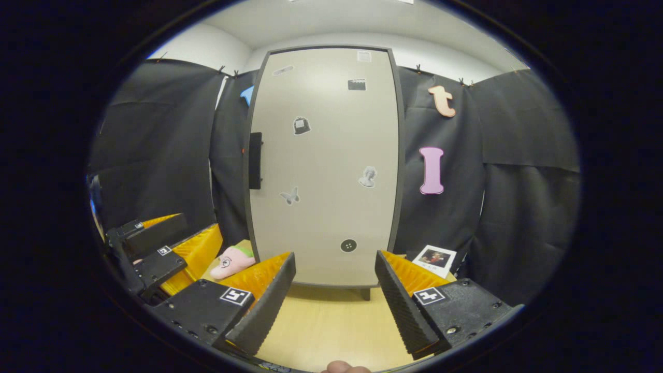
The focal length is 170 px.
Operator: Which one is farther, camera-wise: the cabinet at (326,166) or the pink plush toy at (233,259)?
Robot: the pink plush toy
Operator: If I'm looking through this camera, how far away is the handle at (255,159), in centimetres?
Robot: ~33.6 centimetres
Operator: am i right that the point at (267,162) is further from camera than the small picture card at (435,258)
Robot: no
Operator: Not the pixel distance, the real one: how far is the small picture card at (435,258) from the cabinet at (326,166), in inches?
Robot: ~23.8 inches
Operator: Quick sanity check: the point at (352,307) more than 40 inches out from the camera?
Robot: no
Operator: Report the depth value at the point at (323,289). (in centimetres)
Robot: ~52.3 centimetres
